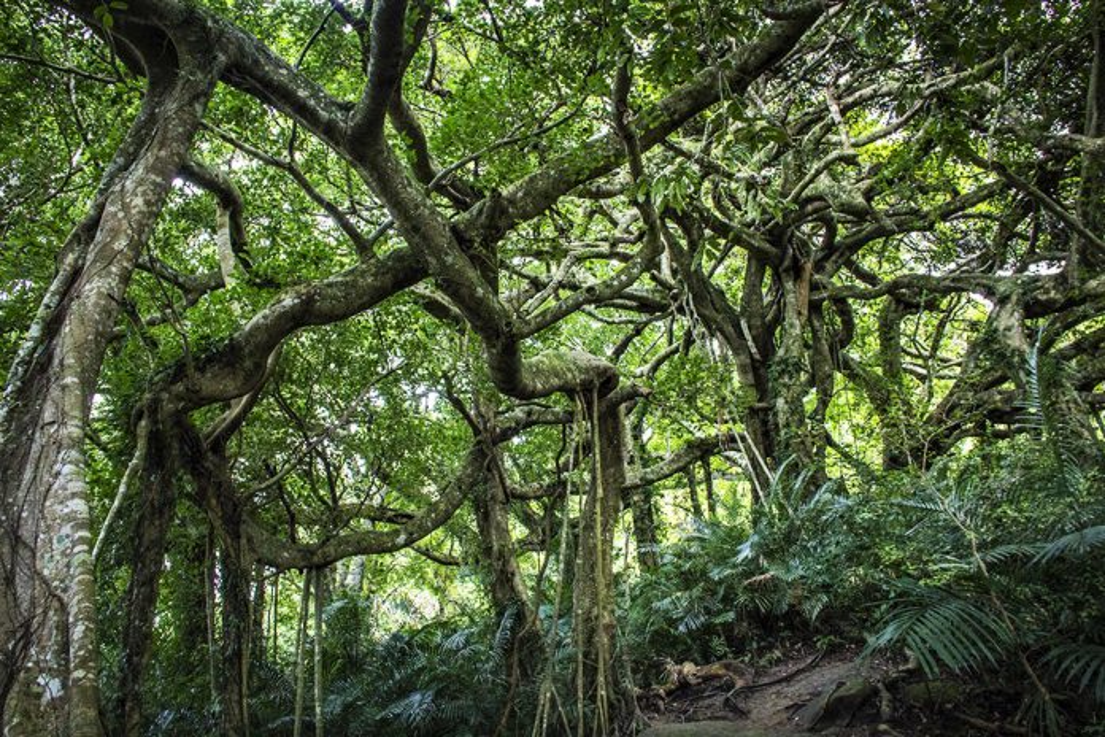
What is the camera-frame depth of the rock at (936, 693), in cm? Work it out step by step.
Edges: (900, 694), (964, 692)
Real size across the view ≈ 35.2 cm
Apparent size = √((964 - 900)² + (694 - 692)²) = 64 px
Focal length ≈ 660 px
Depth = focal length × real size / apparent size = 660 × 35.2 / 64 = 363.0 cm
